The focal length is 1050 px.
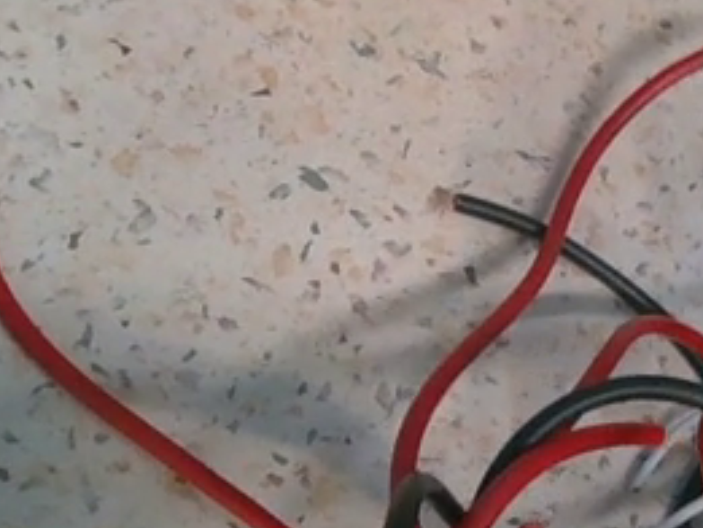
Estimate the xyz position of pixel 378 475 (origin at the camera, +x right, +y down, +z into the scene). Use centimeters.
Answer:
(0.4, 3.2, 15.5)

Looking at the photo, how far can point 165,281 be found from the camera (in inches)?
6.18

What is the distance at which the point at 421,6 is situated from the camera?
0.612ft

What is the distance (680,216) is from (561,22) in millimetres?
42

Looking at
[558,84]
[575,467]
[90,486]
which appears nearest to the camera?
[90,486]

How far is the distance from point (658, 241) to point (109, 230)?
93 mm

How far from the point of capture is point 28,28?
0.165 metres

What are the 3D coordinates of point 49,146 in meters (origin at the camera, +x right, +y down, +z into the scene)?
(-0.042, -0.016, 0.159)

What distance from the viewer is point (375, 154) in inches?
6.86

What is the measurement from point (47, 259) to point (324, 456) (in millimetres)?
47

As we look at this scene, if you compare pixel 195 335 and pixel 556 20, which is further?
pixel 556 20

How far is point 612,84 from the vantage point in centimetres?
19.4

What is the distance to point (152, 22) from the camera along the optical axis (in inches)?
6.72

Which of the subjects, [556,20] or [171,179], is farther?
[556,20]

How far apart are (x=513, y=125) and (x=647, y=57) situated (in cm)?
3.5

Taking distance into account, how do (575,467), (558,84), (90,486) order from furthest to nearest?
1. (558,84)
2. (575,467)
3. (90,486)

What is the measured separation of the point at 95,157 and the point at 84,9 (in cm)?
2.4

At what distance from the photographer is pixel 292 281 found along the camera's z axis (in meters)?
0.162

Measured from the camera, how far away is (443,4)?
0.188m

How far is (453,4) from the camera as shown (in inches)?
7.44

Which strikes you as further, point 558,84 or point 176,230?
point 558,84

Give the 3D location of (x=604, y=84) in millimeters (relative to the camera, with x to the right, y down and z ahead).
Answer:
(47, -33, 193)

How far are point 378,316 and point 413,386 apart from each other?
1.2cm
